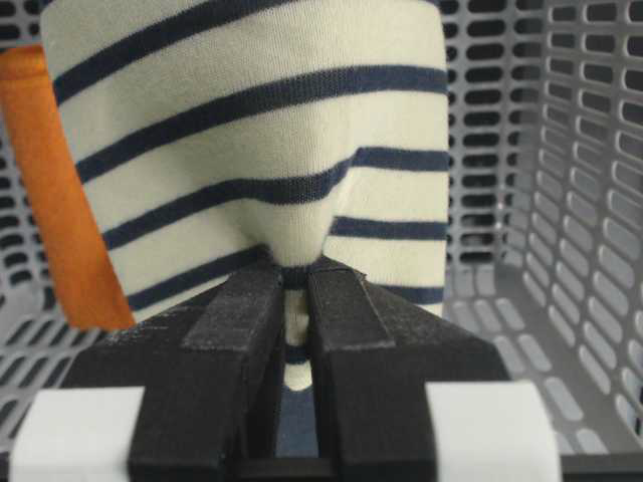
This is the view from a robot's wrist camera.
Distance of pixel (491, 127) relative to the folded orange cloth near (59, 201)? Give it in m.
0.292

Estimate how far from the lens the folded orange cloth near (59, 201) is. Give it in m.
0.363

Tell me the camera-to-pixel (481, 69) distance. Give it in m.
0.446

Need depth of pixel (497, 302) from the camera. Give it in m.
0.465

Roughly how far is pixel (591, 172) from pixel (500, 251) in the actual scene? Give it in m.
0.130

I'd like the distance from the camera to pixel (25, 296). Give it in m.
0.469

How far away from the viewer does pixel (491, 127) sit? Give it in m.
0.454

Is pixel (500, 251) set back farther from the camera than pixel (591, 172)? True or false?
True.

